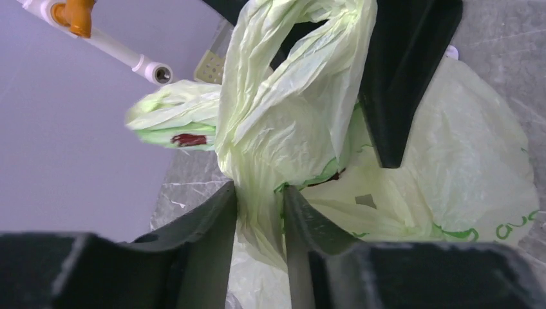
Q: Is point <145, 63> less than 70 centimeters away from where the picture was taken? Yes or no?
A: yes
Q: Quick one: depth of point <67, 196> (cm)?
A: approx. 48.3 centimeters
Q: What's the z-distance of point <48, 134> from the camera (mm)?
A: approx. 457 millimeters
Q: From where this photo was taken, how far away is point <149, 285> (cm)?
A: approx. 4.7 centimeters
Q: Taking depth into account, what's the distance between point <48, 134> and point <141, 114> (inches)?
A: approx. 16.3 inches
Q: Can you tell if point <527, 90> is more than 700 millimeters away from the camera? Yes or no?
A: no
